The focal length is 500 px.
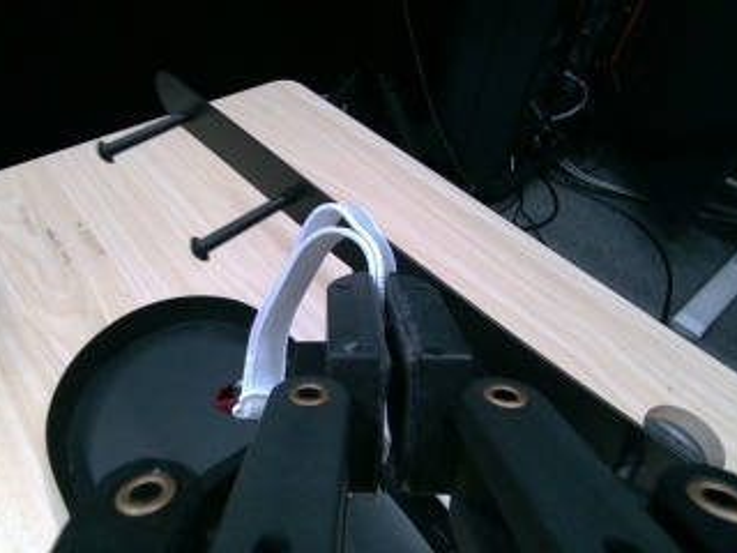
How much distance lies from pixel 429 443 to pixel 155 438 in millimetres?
272

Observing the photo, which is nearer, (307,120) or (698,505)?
(698,505)

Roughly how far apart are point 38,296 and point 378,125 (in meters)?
1.317

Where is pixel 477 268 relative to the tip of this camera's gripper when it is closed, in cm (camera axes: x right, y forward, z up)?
(9.2, 32.1, 1.3)

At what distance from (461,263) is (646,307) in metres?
1.140

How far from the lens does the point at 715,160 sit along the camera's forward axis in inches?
49.06

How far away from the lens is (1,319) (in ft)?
1.131

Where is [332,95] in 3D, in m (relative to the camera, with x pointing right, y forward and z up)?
(-0.104, 1.423, 0.516)

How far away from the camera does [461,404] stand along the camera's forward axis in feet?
0.233

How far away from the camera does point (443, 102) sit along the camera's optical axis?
4.773ft

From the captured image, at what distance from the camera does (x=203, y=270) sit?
39.8 cm

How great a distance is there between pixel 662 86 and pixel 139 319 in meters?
1.519

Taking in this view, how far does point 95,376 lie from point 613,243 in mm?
1523

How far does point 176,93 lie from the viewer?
0.669ft

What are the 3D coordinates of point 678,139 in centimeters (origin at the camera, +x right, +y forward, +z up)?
(79.5, 135.5, 35.4)

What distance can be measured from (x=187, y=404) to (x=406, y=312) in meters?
0.270

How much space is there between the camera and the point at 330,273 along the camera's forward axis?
0.410 meters

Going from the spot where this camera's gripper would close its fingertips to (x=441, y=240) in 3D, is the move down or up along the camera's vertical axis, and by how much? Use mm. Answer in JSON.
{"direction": "up", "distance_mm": 38}

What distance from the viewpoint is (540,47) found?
1202mm

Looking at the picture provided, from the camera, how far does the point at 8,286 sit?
0.364 meters

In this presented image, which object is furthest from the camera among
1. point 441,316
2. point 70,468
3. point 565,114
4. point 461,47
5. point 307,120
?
point 565,114

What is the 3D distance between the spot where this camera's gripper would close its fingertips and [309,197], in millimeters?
73

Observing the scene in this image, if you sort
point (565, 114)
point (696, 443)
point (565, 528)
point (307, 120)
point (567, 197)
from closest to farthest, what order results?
point (565, 528), point (696, 443), point (307, 120), point (565, 114), point (567, 197)

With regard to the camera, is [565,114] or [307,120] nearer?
[307,120]

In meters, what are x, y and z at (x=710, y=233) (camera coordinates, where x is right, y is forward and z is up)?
(1.029, 1.597, 0.129)

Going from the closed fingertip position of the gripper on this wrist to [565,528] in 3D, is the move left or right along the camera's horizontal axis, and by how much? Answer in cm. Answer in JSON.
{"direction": "right", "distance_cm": 1.9}

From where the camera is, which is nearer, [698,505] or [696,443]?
[698,505]
